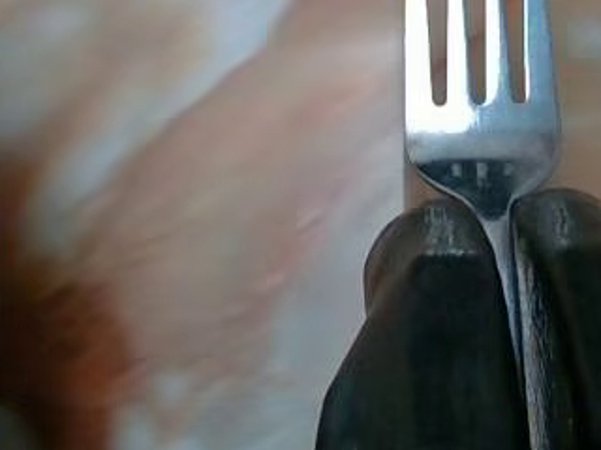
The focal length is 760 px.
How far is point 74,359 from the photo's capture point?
12.4 cm

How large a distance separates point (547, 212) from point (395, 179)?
0.041 meters

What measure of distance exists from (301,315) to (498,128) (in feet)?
0.141

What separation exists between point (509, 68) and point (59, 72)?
85mm

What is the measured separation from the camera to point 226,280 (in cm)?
12.6

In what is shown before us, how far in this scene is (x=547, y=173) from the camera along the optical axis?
0.371 feet

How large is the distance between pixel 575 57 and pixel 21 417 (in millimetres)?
110

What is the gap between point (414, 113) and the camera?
12.1 centimetres

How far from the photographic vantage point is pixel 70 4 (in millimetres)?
158

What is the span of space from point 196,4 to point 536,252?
0.098m

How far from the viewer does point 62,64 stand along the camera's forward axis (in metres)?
0.151

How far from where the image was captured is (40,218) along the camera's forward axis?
5.32 inches

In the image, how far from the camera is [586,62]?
0.432 ft

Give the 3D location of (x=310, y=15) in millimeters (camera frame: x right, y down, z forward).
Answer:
(2, -41, 148)

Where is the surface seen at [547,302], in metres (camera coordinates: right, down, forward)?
(0.024, 0.008, 0.072)

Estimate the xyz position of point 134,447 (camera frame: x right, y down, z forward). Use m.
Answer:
(-0.024, 0.033, 0.117)

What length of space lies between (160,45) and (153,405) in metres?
0.070

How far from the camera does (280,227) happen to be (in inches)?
5.05
